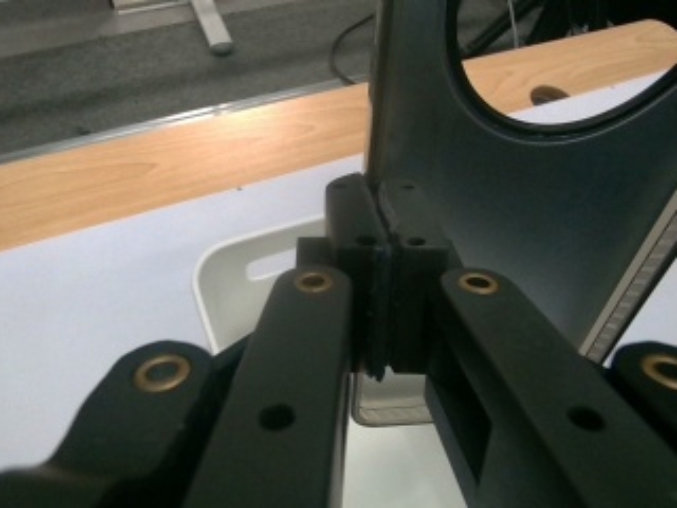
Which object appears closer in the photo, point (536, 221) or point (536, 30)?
point (536, 221)

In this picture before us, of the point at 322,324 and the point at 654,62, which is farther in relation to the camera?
the point at 654,62

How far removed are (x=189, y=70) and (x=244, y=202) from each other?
117.0 cm

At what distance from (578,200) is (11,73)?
5.075 feet

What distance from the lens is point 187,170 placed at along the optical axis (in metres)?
0.383

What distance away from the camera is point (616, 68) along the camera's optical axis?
20.78 inches

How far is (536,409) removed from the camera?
0.177 feet

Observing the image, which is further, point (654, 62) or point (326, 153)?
point (654, 62)

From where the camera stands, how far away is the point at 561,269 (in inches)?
6.06

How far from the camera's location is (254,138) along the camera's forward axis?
40.8cm

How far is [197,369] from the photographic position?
6.3 cm

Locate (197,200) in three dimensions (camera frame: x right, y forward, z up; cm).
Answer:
(-10.5, 34.4, 4.0)

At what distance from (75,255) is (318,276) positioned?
0.289 meters

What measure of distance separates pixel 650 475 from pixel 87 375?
0.960 feet

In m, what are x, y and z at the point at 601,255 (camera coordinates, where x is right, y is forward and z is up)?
(0.086, 0.149, 0.000)

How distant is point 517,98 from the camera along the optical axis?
1.571 ft

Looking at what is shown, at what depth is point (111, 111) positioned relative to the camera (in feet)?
4.013

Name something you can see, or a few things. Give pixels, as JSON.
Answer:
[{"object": "case", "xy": [549, 202]}]
